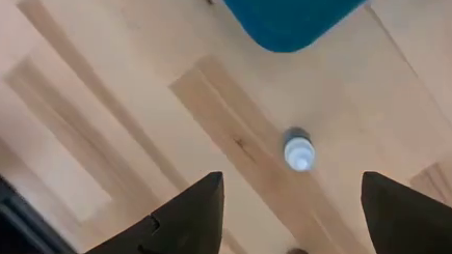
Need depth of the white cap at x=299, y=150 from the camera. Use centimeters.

About 19.2 centimeters.

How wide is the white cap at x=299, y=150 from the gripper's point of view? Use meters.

About 0.017 meters.

